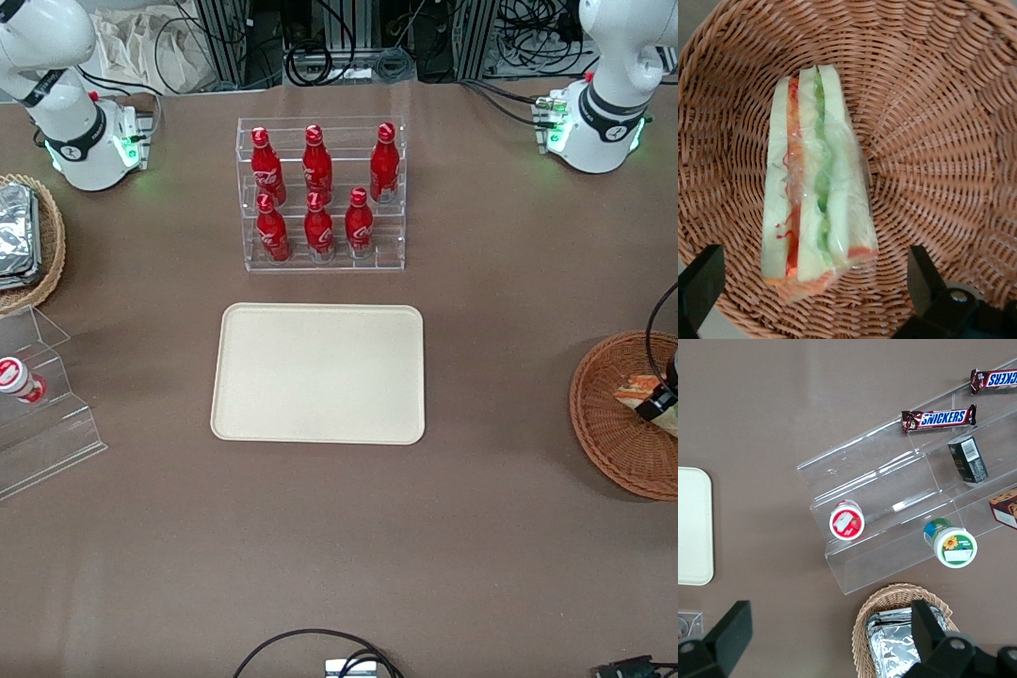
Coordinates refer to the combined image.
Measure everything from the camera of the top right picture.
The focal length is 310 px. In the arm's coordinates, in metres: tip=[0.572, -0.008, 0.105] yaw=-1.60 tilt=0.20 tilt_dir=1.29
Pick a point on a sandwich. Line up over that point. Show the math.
Sandwich: at (813, 186)
Spot straight below the gripper: (818, 249)
Gap right in the picture ≈ -0.002 m
Gap up in the picture ≈ 0.033 m
Picture right, in the arm's axes = (cos(yaw), sin(yaw)) = (cos(-1.60), sin(-1.60)) = (-0.029, -1.000)
Picture up, in the arm's axes = (-sin(yaw), cos(yaw)) = (1.000, -0.029)
Move = gap right * picture right + gap up * picture up = -0.002 * (-0.029, -1.000) + 0.033 * (1.000, -0.029) = (0.033, 0.001) m
New position = tip + move = (0.572, -0.008) + (0.033, 0.001) = (0.605, -0.007) m
Distance to move = sqrt(0.033^2 + 0.001^2) = 0.033 m
Already lined up (within 0.02 m)? 0.033 >= 0.02, so no
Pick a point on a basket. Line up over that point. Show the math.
Basket: at (969, 115)
Spot straight below the gripper: (818, 249)
Gap right in the picture ≈ 0.091 m
Gap up in the picture ≈ 0.069 m
Picture right, in the arm's axes = (cos(yaw), sin(yaw)) = (cos(-1.60), sin(-1.60)) = (-0.029, -1.000)
Picture up, in the arm's axes = (-sin(yaw), cos(yaw)) = (1.000, -0.029)
Move = gap right * picture right + gap up * picture up = 0.091 * (-0.029, -1.000) + 0.069 * (1.000, -0.029) = (0.066, -0.093) m
New position = tip + move = (0.572, -0.008) + (0.066, -0.093) = (0.638, -0.101) m
Distance to move = sqrt(0.066^2 + (-0.093)^2) = 0.114 m
Already lined up (within 0.02 m)? 0.114 >= 0.02, so no
